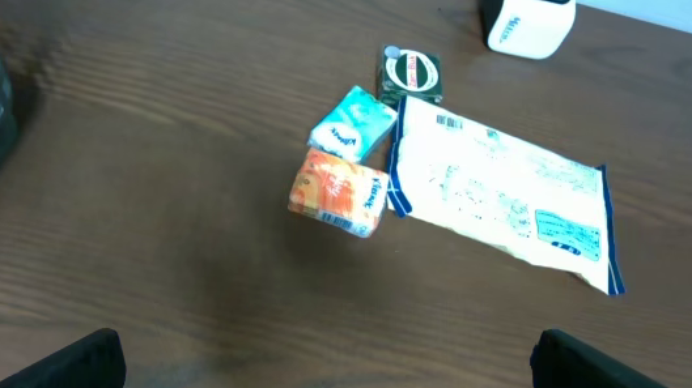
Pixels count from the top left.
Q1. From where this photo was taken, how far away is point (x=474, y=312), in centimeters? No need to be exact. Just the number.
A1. 35

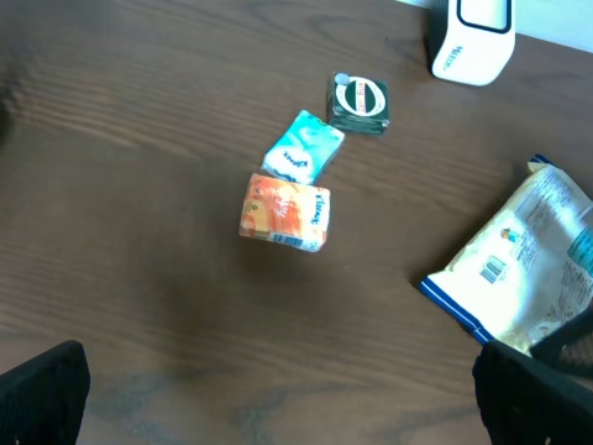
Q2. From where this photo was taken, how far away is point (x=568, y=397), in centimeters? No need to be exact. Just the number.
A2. 7

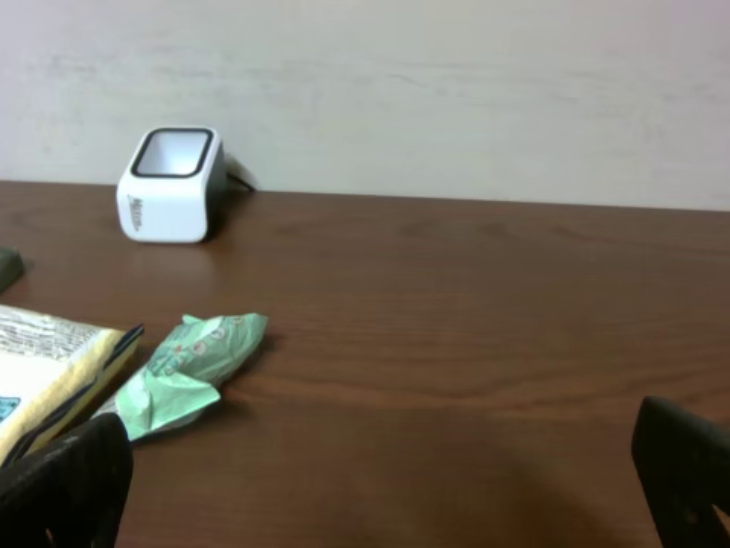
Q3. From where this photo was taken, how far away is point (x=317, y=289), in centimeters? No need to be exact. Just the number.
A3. 43

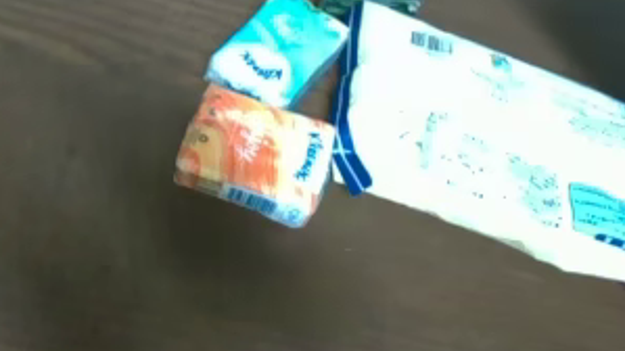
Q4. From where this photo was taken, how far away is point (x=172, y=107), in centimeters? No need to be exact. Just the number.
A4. 37

